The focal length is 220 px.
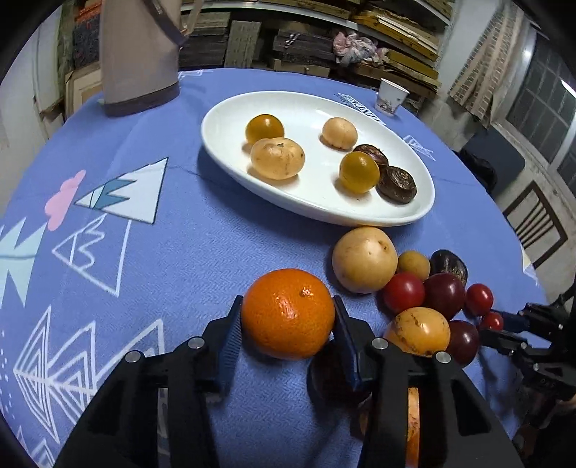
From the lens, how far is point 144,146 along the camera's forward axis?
0.20m

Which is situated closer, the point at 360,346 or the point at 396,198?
the point at 360,346

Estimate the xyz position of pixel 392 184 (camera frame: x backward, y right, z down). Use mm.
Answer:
(-192, 100, -59)

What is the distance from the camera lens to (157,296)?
0.12 m

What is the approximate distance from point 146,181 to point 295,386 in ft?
0.67

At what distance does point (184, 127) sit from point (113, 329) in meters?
0.24

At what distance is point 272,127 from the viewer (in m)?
0.18

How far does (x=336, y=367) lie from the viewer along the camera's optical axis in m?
0.10

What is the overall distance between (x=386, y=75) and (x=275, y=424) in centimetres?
160.9

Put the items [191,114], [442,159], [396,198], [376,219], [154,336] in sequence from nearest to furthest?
[154,336]
[376,219]
[396,198]
[191,114]
[442,159]

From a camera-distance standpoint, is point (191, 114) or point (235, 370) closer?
point (235, 370)

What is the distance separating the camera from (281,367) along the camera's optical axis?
112 mm

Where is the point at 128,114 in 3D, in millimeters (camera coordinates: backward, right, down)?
(-251, -270, -221)

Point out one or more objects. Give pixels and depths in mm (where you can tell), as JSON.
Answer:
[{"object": "white oval plate", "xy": [230, 119], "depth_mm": 217}, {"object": "orange mandarin", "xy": [288, 313], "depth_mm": 90}, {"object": "beige thermos jug", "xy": [139, 54]}]

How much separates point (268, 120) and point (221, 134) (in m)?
0.05

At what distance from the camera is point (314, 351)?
0.10 metres

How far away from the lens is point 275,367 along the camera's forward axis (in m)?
0.11

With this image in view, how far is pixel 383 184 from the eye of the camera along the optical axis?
0.20 m
